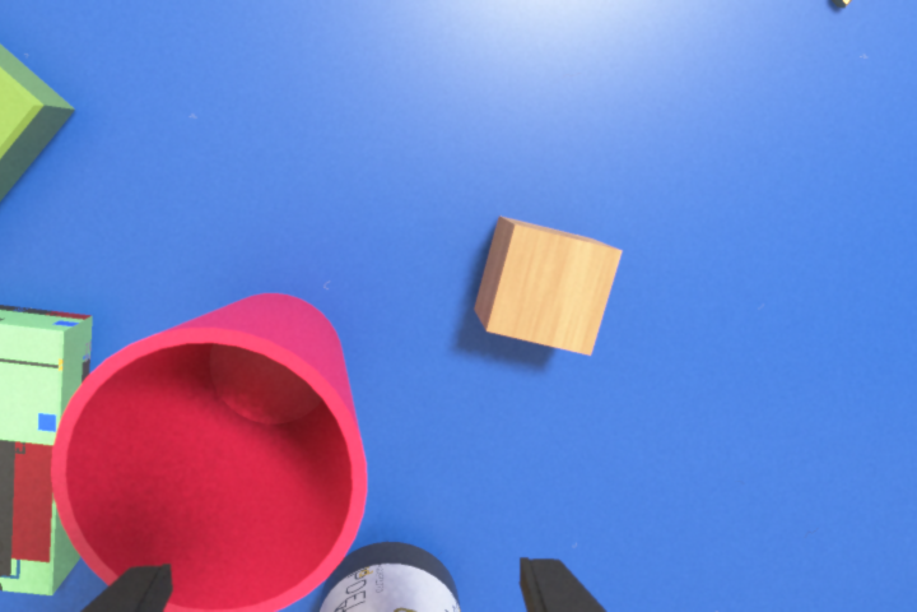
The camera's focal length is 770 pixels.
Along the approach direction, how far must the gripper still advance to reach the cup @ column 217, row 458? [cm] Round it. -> The approach depth from the fingertips to the cup @ column 217, row 458 is about 8 centimetres.
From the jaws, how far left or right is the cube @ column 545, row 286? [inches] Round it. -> With respect to the gripper tips, the lateral displacement of the cube @ column 545, row 286 is 2 inches to the right.
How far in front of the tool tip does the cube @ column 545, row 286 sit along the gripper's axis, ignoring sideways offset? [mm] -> The forward distance from the fingertips along the gripper's axis to the cube @ column 545, row 286 is 88 millimetres.
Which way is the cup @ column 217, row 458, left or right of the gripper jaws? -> Measured against the claw, the cup @ column 217, row 458 lies left.
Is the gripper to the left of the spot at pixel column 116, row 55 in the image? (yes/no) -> No.
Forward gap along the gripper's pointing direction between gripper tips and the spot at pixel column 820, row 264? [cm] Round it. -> The along-axis distance from the fingertips to the spot at pixel column 820, row 264 works out to 12 centimetres.
